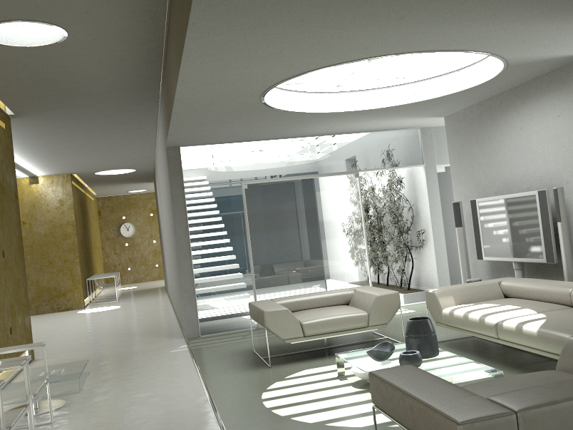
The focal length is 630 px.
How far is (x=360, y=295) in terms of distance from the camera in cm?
710

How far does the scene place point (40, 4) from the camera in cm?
492

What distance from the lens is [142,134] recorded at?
11.2 meters

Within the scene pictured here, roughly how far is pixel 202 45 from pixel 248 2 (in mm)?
812

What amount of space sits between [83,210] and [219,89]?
13.2 m

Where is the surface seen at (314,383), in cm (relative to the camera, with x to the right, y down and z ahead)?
(25, 147, 553)

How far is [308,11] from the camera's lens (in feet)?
12.9

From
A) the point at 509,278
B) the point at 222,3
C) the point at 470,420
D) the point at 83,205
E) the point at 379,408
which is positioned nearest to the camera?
the point at 470,420

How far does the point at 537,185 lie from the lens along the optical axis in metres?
7.01

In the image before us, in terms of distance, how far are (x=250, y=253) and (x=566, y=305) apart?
467cm

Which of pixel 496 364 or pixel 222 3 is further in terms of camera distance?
pixel 496 364

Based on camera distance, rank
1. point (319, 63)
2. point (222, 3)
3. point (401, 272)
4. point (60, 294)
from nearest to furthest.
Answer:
point (222, 3) < point (319, 63) < point (401, 272) < point (60, 294)

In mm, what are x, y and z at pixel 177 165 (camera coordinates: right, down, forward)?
(-1536, -707, 8983)

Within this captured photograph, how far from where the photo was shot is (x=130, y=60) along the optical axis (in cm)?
666

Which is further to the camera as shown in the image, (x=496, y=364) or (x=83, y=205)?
(x=83, y=205)

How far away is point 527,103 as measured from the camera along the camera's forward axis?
7024mm

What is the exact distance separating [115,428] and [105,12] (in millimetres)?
3316

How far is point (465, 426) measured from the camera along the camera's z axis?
236 centimetres

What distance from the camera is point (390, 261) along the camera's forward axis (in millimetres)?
10731

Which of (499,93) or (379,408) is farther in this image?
(499,93)

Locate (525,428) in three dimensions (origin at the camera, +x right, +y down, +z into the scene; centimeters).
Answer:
(92, 82, 241)

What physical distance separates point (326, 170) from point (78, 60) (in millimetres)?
4144

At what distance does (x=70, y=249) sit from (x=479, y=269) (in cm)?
1048
